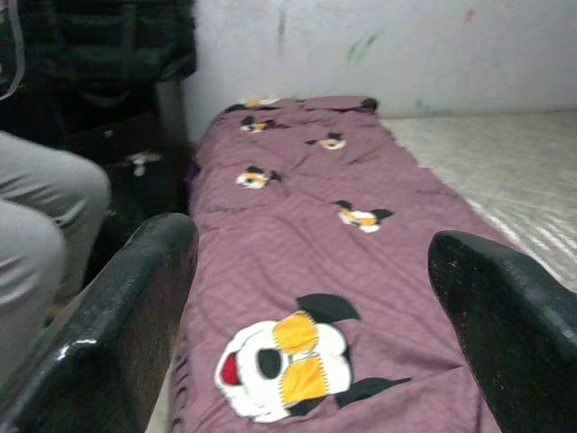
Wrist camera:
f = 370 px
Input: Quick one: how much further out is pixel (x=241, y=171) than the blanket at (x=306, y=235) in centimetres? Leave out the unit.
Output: 28.5
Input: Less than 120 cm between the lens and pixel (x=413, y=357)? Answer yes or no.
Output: yes
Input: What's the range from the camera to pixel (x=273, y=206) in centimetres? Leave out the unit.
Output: 88.0
